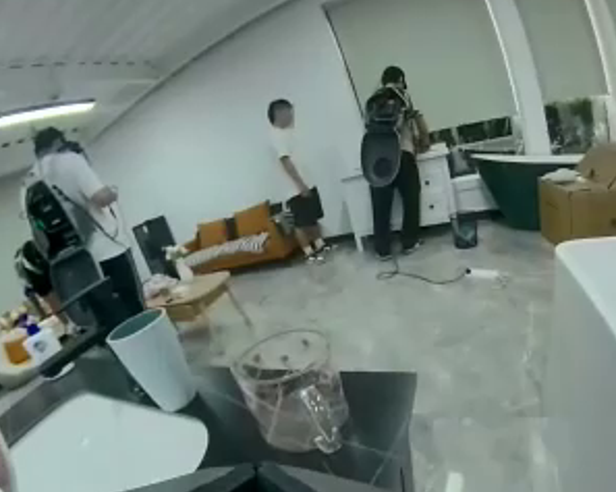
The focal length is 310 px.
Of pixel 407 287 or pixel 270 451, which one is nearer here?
pixel 270 451

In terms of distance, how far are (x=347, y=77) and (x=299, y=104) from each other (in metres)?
0.589

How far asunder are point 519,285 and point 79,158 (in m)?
2.695

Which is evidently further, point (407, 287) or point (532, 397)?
point (407, 287)

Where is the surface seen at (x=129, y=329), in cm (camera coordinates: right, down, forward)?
(-23.1, 10.1, 35.4)

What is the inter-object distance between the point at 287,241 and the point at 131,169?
2.916 meters

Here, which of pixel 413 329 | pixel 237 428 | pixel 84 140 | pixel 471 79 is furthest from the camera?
pixel 84 140

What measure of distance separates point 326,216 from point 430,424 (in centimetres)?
288.6

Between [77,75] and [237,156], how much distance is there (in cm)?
202.4

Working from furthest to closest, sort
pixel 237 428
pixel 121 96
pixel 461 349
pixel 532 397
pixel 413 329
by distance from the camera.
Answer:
pixel 121 96, pixel 413 329, pixel 461 349, pixel 532 397, pixel 237 428

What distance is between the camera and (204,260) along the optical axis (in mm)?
3719

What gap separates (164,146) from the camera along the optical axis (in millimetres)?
4132

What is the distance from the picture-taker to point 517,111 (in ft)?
9.459

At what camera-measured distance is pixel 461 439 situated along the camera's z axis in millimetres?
935

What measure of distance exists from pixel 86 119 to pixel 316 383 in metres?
5.474

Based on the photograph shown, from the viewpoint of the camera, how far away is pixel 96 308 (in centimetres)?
37.7

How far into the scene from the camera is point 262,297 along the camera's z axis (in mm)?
2765

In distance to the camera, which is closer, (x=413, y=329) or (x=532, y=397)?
(x=532, y=397)

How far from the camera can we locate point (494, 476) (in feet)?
2.497

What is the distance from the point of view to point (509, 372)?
1164 millimetres

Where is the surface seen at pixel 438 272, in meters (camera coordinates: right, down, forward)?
(0.948, 0.172, 2.240)

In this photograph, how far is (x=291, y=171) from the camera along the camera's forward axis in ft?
10.698

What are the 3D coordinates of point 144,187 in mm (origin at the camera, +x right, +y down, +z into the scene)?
(-2465, -978, 4467)
